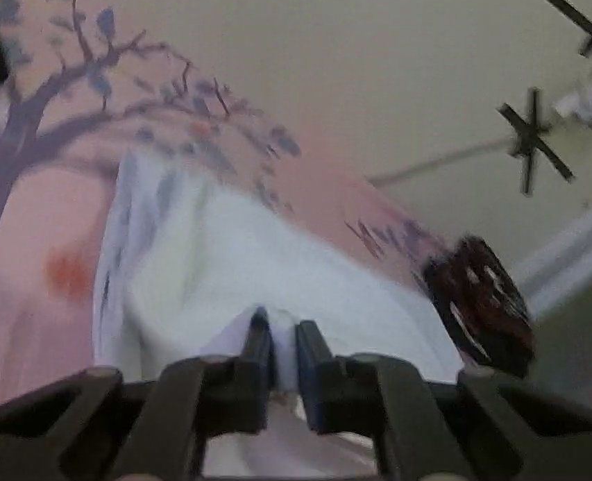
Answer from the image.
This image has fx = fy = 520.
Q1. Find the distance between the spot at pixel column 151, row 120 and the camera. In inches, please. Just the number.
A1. 18.2

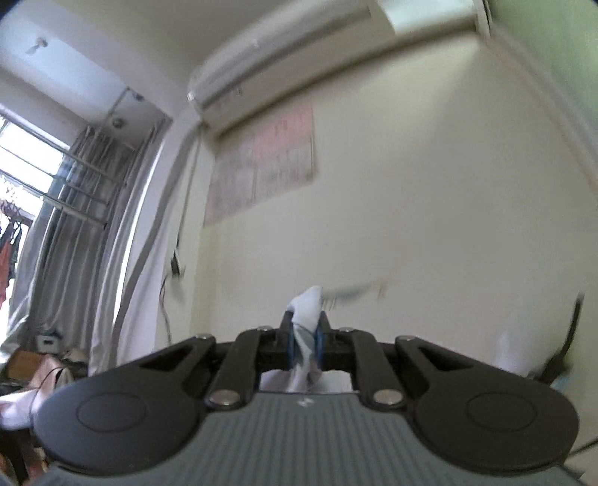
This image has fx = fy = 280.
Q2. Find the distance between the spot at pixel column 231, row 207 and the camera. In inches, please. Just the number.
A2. 41.5

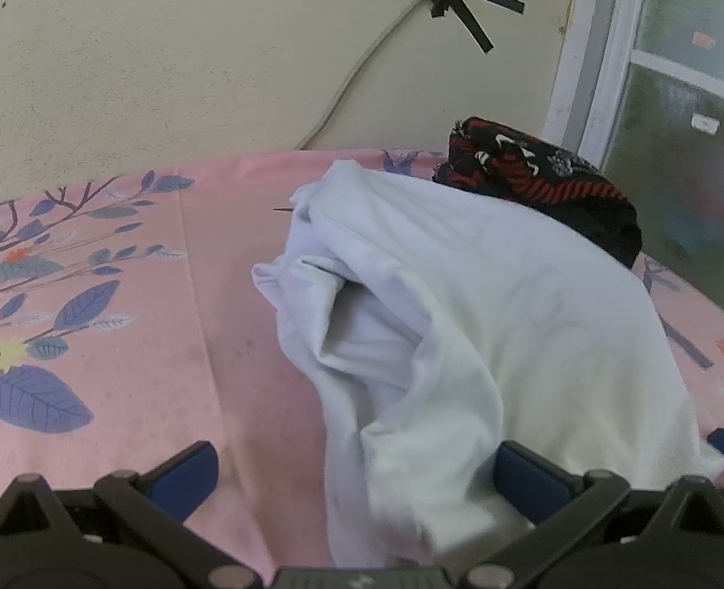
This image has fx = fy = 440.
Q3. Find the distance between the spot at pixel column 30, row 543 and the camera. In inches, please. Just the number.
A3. 2.0

